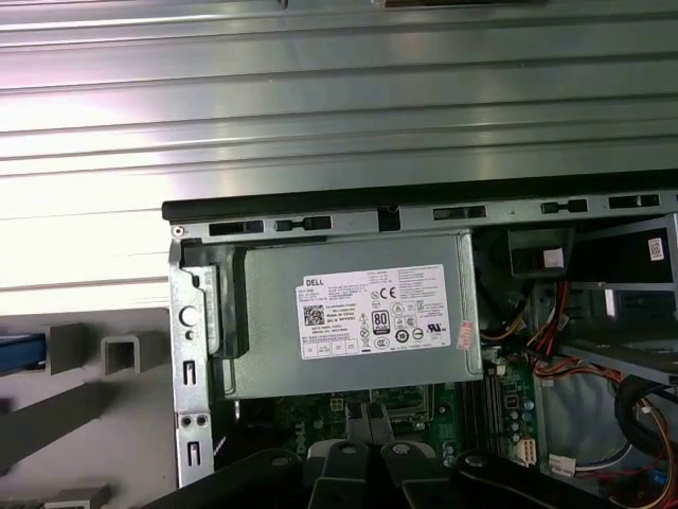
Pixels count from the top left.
[INFO] pixel <431, 163> to the blue plastic strip at pixel <21, 351> dist (mm): 362
[INFO] pixel <202, 335>-the blue plastic strip at pixel <21, 351> closer to camera: pixel <202, 335>
[INFO] pixel <112, 86> depth (from camera) (mm): 382
[INFO] lens-to-pixel <655, 187> distance (mm): 215
[INFO] line length pixel <370, 330> to pixel <202, 335> (mm): 83
[INFO] larger camera distance pixel <31, 25> or pixel <370, 330>: pixel <31, 25>
